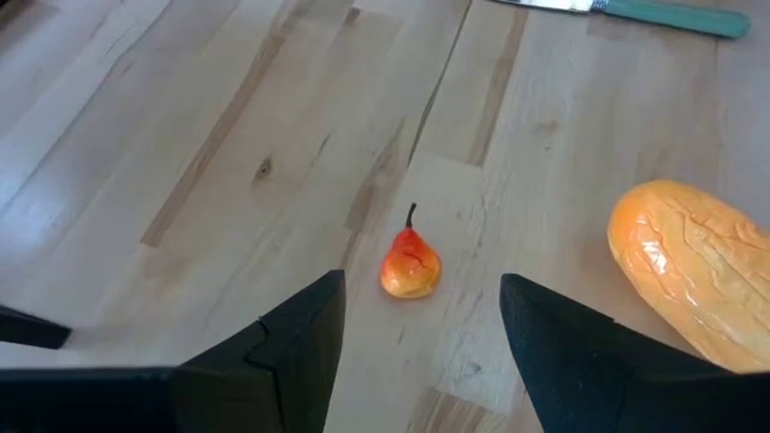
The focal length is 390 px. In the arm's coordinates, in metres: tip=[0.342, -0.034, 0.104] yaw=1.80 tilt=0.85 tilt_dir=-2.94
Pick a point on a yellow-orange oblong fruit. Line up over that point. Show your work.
Yellow-orange oblong fruit: at (688, 245)
Spot straight below the gripper: (404, 351)
Error right in the picture ≈ 0.115 m
Error up in the picture ≈ 0.032 m
Picture right, in the arm's axes = (cos(yaw), sin(yaw)) = (cos(1.80), sin(1.80)) = (-0.227, 0.974)
Picture up, in the arm's axes = (-sin(yaw), cos(yaw)) = (-0.974, -0.227)
Move = error right · picture right + error up · picture up = 0.115 · (-0.227, 0.974) + 0.032 · (-0.974, -0.227) = (-0.057, 0.105) m
New position = tip + move = (0.342, -0.034) + (-0.057, 0.105) = (0.285, 0.071) m
Distance to move = √((-0.057)² + 0.105²) = 0.119 m
Lined up already (within 0.02 m)? 0.119 ≥ 0.02, so no
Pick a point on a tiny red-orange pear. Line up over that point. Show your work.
Tiny red-orange pear: at (410, 272)
Spot straight below the gripper: (404, 351)
Error right in the picture ≈ 0.001 m
Error up in the picture ≈ 0.033 m
Picture right, in the arm's axes = (cos(yaw), sin(yaw)) = (cos(1.80), sin(1.80)) = (-0.227, 0.974)
Picture up, in the arm's axes = (-sin(yaw), cos(yaw)) = (-0.974, -0.227)
Move = error right · picture right + error up · picture up = 0.001 · (-0.227, 0.974) + 0.033 · (-0.974, -0.227) = (-0.032, -0.007) m
New position = tip + move = (0.342, -0.034) + (-0.032, -0.007) = (0.310, -0.041) m
Distance to move = √((-0.032)² + (-0.007)²) = 0.033 m
Lined up already (within 0.02 m)? 0.033 ≥ 0.02, so no
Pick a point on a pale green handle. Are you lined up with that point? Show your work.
Pale green handle: at (717, 22)
Spot straight below the gripper: (404, 351)
Error right in the picture ≈ 0.223 m
Error up in the picture ≈ 0.218 m
Picture right, in the arm's axes = (cos(yaw), sin(yaw)) = (cos(1.80), sin(1.80)) = (-0.227, 0.974)
Picture up, in the arm's axes = (-sin(yaw), cos(yaw)) = (-0.974, -0.227)
Move = error right · picture right + error up · picture up = 0.223 · (-0.227, 0.974) + 0.218 · (-0.974, -0.227) = (-0.263, 0.168) m
New position = tip + move = (0.342, -0.034) + (-0.263, 0.168) = (0.079, 0.134) m
Distance to move = √((-0.263)² + 0.168²) = 0.312 m
Lined up (within 0.02 m)? 0.312 ≥ 0.02, so no
